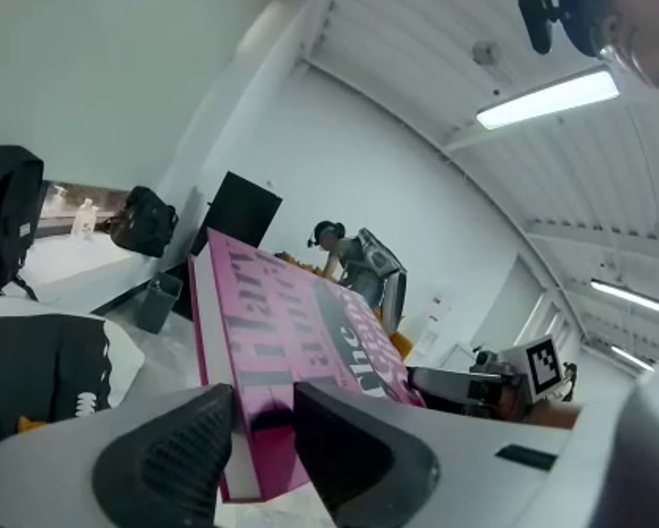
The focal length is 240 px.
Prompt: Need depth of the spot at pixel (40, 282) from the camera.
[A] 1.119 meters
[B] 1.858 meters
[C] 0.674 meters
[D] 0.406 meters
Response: D

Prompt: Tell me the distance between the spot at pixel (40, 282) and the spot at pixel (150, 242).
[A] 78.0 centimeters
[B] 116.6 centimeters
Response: A

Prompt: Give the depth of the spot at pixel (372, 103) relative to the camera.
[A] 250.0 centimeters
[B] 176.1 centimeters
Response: A

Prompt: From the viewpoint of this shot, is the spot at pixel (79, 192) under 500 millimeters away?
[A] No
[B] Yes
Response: A

